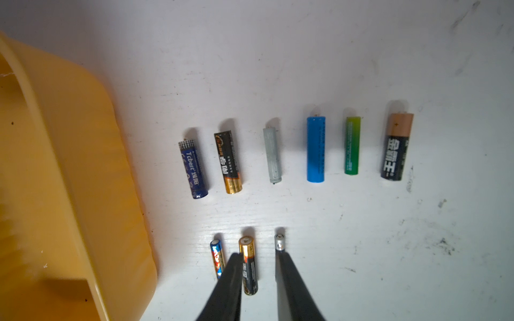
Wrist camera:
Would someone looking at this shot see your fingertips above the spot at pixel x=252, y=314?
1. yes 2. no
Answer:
1
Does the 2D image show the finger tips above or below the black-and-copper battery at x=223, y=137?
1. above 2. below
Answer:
2
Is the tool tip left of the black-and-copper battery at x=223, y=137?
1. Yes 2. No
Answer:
2
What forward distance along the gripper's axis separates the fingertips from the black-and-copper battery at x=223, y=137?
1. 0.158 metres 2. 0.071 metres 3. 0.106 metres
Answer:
2
